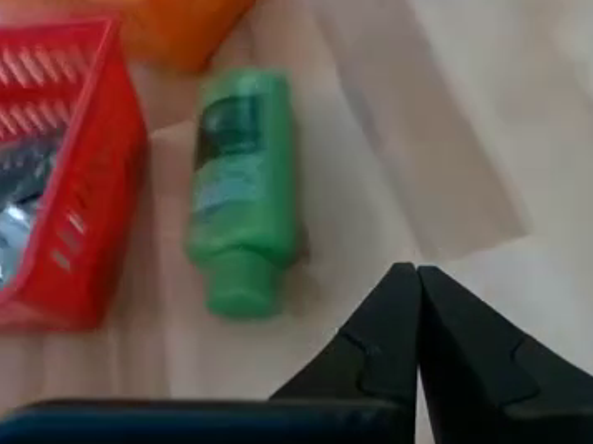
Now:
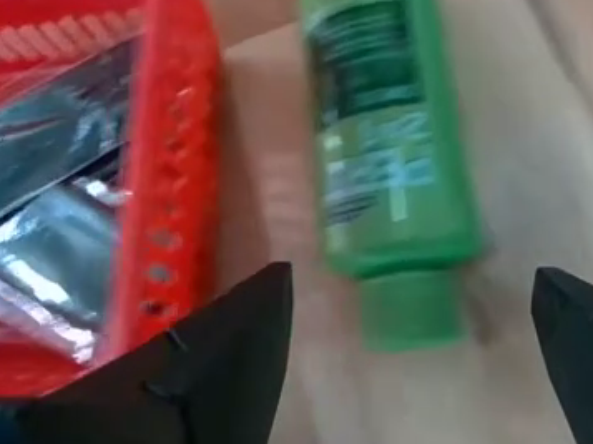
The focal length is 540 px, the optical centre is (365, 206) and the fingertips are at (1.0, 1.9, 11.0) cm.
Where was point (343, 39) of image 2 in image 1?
[217, 115]
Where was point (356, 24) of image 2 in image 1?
[226, 107]
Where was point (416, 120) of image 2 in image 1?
[255, 162]
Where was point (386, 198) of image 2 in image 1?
[228, 205]
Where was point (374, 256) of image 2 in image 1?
[217, 242]
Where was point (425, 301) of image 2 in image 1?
[248, 272]
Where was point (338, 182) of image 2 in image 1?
[201, 198]
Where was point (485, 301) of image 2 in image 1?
[303, 291]
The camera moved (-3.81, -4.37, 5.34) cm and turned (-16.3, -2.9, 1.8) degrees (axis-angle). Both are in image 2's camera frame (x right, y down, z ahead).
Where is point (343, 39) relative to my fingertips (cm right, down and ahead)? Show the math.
In image 1: (217, 115)
Lens distortion: small
Without the rotation = (217, 115) rotated by (16.3, 2.9, -1.8) degrees = (228, -48)
Shift in x = 228 - 343 = -115 px
Pixels from centre = 228 - 365 = -137 px
Depth = (focal length · move right - pixels from centre · move ahead) / shift = (540 · (-3.81) - (-137) · 5.34) / (-115) = (-2057.4 - (-731.58)) / (-115) = -1325.82 / (-115) = 11.5 cm
Right of the camera = (x - centre x) · depth / focal length = (343 - 365) · 11.5 / 540 = -0.5 cm
Down from the camera = (y - centre y) · depth / focal length = (39 - 206) · 11.5 / 540 = -3.6 cm
Offset = (right, down, depth) - fingertips = (-0.5, -3.6, 11.5) - (1.0, 1.9, 11.0) = (-1.5, -5.5, 0.5) cm
Between the fingers? no
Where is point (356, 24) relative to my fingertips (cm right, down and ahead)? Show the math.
In image 1: (226, 107)
Lens distortion: small
Without the rotation = (226, 107) rotated by (16.3, 2.9, -1.8) degrees = (237, -58)
Shift in x = 237 - 356 = -119 px
Pixels from centre = 237 - 365 = -128 px
Depth = (focal length · move right - pixels from centre · move ahead) / shift = (540 · (-3.81) - (-128) · 5.34) / (-119) = (-2057.4 - (-683.52)) / (-119) = -1373.88 / (-119) = 11.5 cm
Right of the camera = (x - centre x) · depth / focal length = (356 - 365) · 11.5 / 540 = -0.2 cm
Down from the camera = (y - centre y) · depth / focal length = (24 - 206) · 11.5 / 540 = -3.9 cm
Offset = (right, down, depth) - fingertips = (-0.2, -3.9, 11.5) - (1.0, 1.9, 11.0) = (-1.2, -5.8, 0.5) cm
Between the fingers? no
